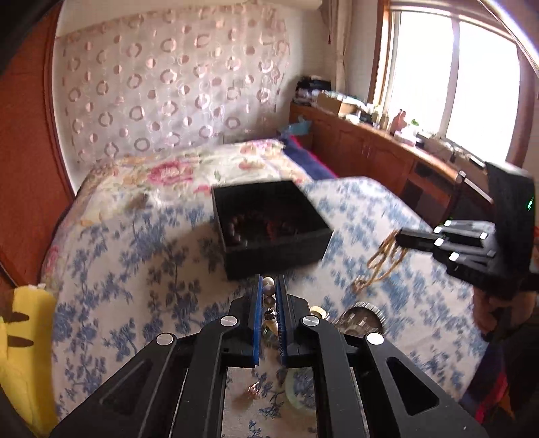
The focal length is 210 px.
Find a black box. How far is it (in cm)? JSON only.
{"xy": [278, 199], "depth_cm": 32.7}
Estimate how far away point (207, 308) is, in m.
0.210
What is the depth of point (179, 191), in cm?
88.5
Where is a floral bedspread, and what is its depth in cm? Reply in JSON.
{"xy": [131, 271], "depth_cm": 23.0}
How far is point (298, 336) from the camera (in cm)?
7.0
